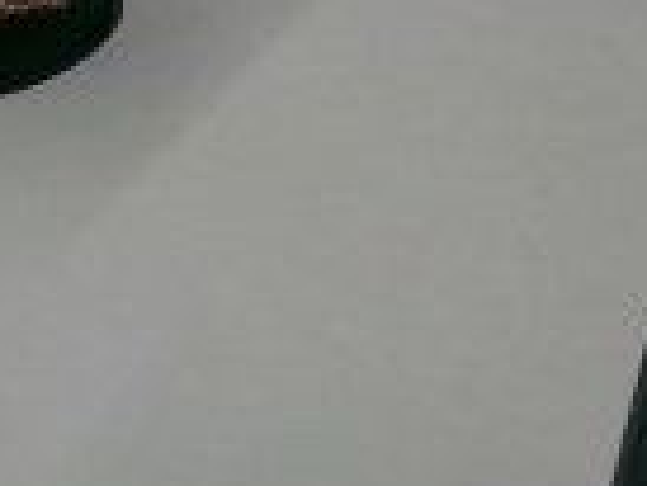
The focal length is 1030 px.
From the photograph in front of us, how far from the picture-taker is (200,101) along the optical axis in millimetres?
266

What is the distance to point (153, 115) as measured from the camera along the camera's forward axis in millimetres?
262

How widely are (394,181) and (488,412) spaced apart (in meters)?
0.070

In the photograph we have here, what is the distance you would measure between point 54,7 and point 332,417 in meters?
0.156

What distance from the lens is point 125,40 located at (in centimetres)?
29.3

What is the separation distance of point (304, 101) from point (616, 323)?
9.8 cm

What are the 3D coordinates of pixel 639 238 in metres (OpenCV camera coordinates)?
(0.059, 0.000, 0.220)

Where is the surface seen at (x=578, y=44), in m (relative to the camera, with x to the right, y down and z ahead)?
(0.059, -0.047, 0.278)

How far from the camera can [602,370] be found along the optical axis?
191mm

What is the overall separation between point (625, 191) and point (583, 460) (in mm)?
74

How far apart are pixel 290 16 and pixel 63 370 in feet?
0.466

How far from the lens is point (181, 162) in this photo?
0.246 metres

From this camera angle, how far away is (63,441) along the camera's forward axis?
0.584ft

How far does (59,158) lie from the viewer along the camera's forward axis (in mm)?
249

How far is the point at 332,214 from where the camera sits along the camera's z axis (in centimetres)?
22.9

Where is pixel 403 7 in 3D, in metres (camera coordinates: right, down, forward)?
(0.019, -0.063, 0.299)

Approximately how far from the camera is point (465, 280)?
0.211m
